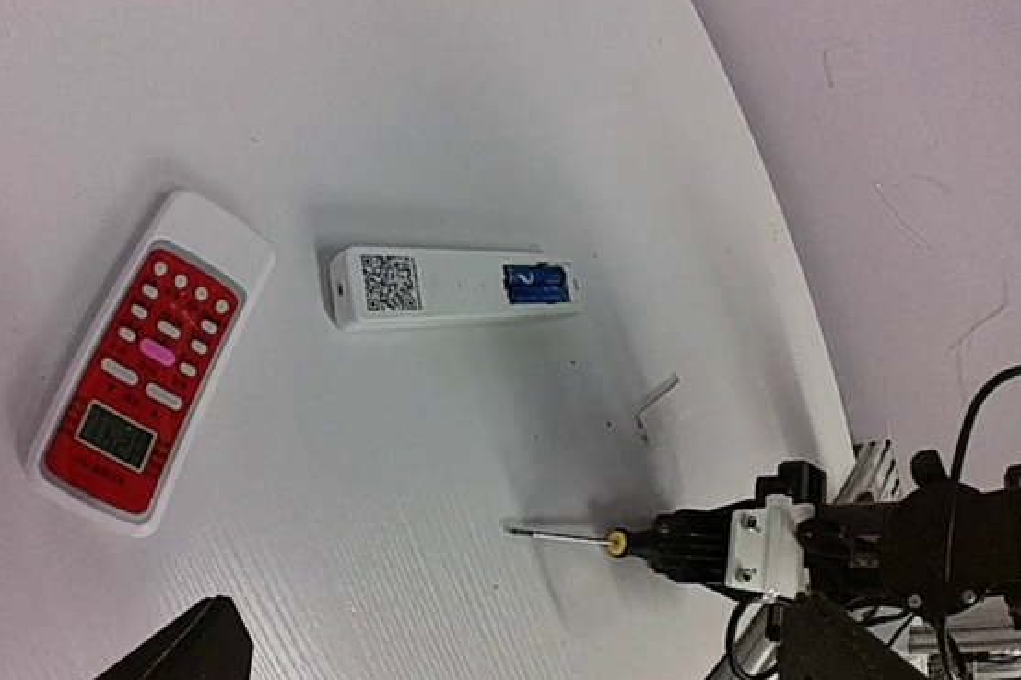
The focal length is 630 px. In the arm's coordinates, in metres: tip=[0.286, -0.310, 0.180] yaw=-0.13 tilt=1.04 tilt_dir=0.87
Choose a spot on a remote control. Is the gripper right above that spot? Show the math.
Remote control: at (452, 282)
Spot straight below the gripper: (208, 576)
Error right in the picture ~ 0.094 m
Error up in the picture ~ 0.142 m
Picture right, in the arm's axes = (cos(yaw), sin(yaw)) = (cos(-0.13), sin(-0.13)) = (0.992, -0.130)
Picture up, in the arm's axes = (-sin(yaw), cos(yaw)) = (0.130, 0.992)
Move = error right * picture right + error up * picture up = 0.094 * (0.992, -0.130) + 0.142 * (0.130, 0.992) = (0.112, 0.129) m
New position = tip + move = (0.286, -0.310) + (0.112, 0.129) = (0.398, -0.181) m
Distance to move = sqrt(0.112**2 + 0.129**2) = 0.171 m
Lined up (within 0.02 m)? 0.171 >= 0.02, so no
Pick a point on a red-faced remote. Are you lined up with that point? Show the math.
Red-faced remote: at (152, 358)
Spot straight below the gripper: (208, 576)
Error right in the picture ~ -0.035 m
Error up in the picture ~ 0.077 m
Picture right, in the arm's axes = (cos(yaw), sin(yaw)) = (cos(-0.13), sin(-0.13)) = (0.992, -0.130)
Picture up, in the arm's axes = (-sin(yaw), cos(yaw)) = (0.130, 0.992)
Move = error right * picture right + error up * picture up = -0.035 * (0.992, -0.130) + 0.077 * (0.130, 0.992) = (-0.025, 0.081) m
New position = tip + move = (0.286, -0.310) + (-0.025, 0.081) = (0.261, -0.229) m
Distance to move = sqrt((-0.025)**2 + 0.081**2) = 0.085 m
Lined up (within 0.02 m)? 0.085 >= 0.02, so no
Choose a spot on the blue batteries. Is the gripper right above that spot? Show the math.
Blue batteries: at (537, 281)
Spot straight below the gripper: (208, 576)
Error right in the picture ~ 0.149 m
Error up in the picture ~ 0.161 m
Picture right, in the arm's axes = (cos(yaw), sin(yaw)) = (cos(-0.13), sin(-0.13)) = (0.992, -0.130)
Picture up, in the arm's axes = (-sin(yaw), cos(yaw)) = (0.130, 0.992)
Move = error right * picture right + error up * picture up = 0.149 * (0.992, -0.130) + 0.161 * (0.130, 0.992) = (0.169, 0.140) m
New position = tip + move = (0.286, -0.310) + (0.169, 0.140) = (0.455, -0.170) m
Distance to move = sqrt(0.169**2 + 0.140**2) = 0.219 m
Lined up (within 0.02 m)? 0.219 >= 0.02, so no
